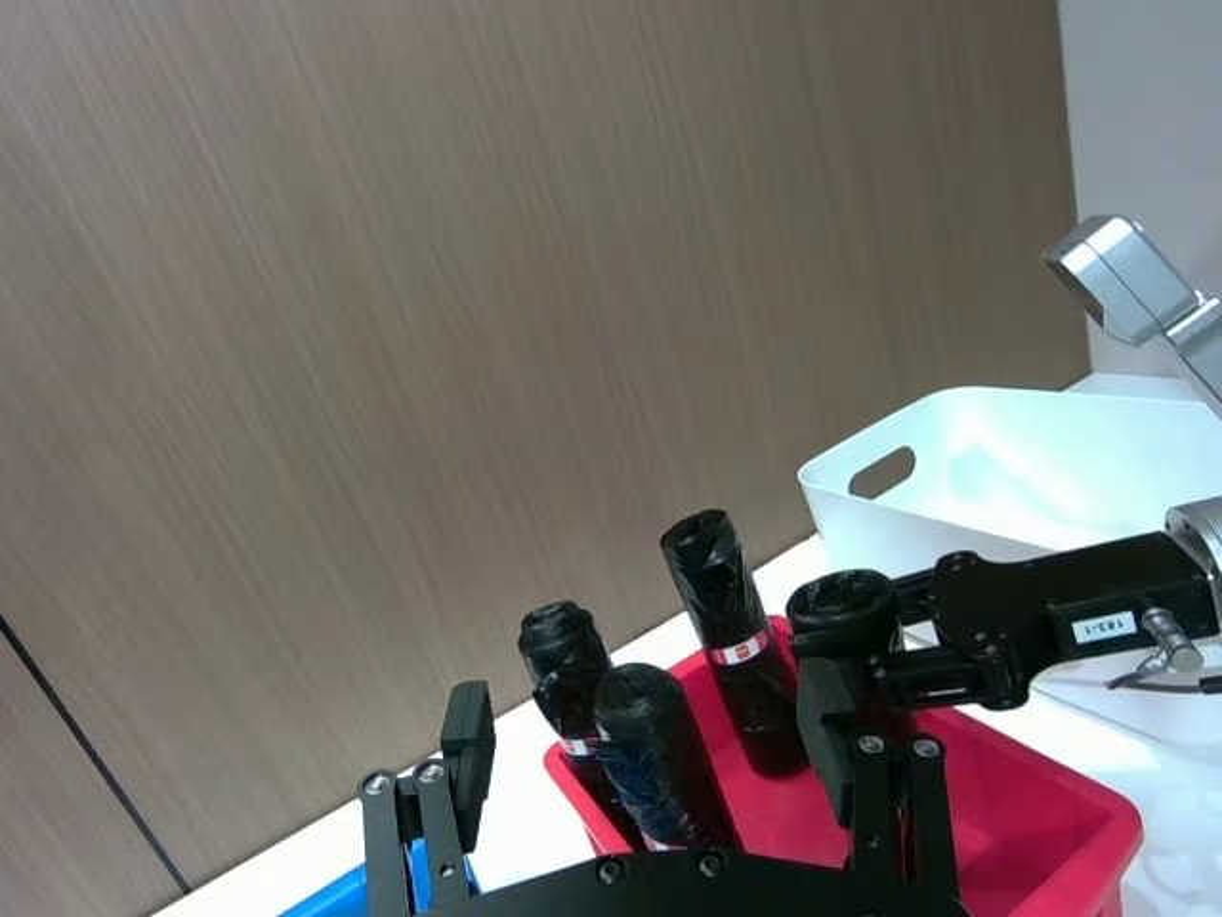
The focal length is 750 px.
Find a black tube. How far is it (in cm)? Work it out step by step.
Position in the image: (757, 686)
Edge pixels: (688, 516), (792, 771)
Span in pixels = √((792 - 688)² + (771 - 516)²) = 275 px
Actual span ≈ 16.2 cm
Depth = focal length × actual span / span in pixels = 750 × 16.2 / 275 = 44.2 cm
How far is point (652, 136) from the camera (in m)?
0.574
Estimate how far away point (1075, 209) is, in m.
0.775
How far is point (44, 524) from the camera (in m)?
0.439
